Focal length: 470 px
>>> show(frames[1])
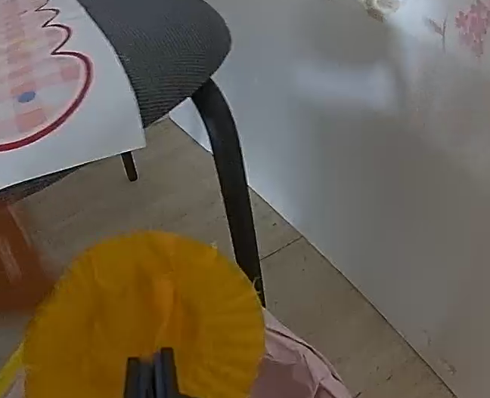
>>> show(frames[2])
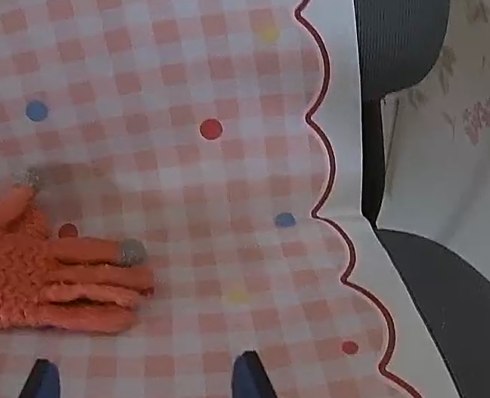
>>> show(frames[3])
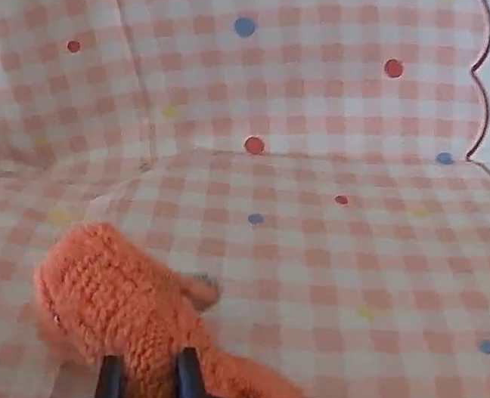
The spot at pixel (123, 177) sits 33.7 centimeters from the camera.
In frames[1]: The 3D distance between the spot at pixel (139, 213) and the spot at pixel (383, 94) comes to 50.1 centimeters.
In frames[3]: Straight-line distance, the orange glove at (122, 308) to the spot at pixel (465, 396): 16.5 centimeters.
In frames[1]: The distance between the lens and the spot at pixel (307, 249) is 77.2 centimeters.
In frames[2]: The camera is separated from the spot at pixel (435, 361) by 22.3 centimeters.
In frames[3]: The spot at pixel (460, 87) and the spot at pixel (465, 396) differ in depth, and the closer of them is the spot at pixel (465, 396).
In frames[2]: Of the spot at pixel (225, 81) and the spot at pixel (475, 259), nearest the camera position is the spot at pixel (225, 81).
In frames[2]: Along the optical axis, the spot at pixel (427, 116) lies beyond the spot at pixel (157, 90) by 30.8 centimeters.
